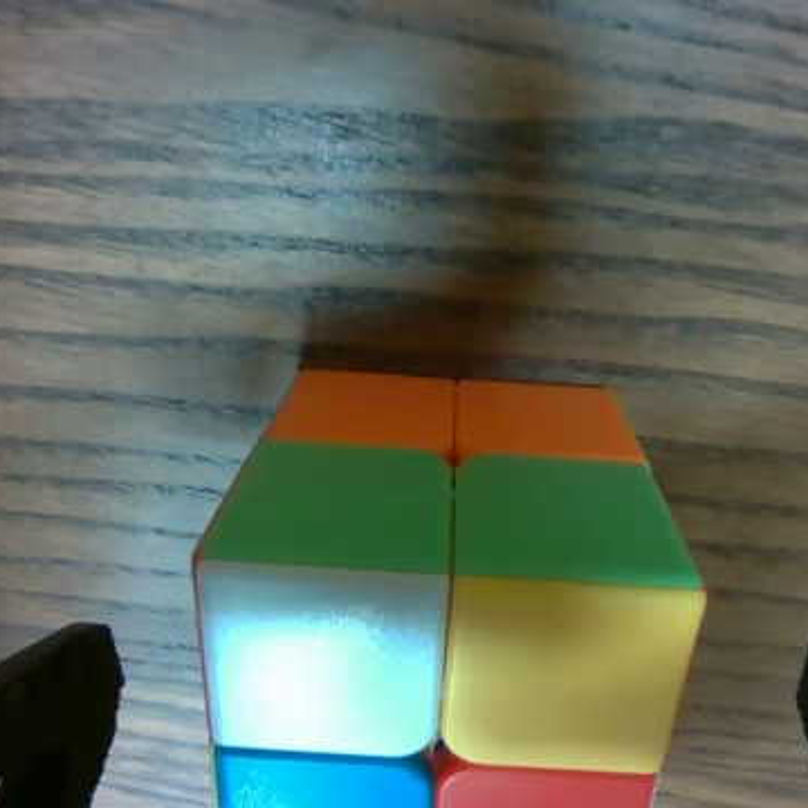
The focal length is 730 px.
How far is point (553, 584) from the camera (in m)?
0.069
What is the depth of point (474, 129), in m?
0.100
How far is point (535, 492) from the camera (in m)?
0.083
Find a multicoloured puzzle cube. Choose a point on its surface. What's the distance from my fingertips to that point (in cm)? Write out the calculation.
Where the fingertips would meet: pixel (447, 668), depth ≈ 9.5 cm
Multicoloured puzzle cube: pixel (452, 591), depth ≈ 6.9 cm
Forward = object depth - fingertip depth = 6.9 - 9.5 = -2.6 cm
Right of the fingertips ≈ 0.0 cm
Down from the fingertips ≈ -1.7 cm
Straight-line distance = √(forward² + right² + down²) = √((-2.6)² + 0.0² + (-1.7)²) = 3.1 cm
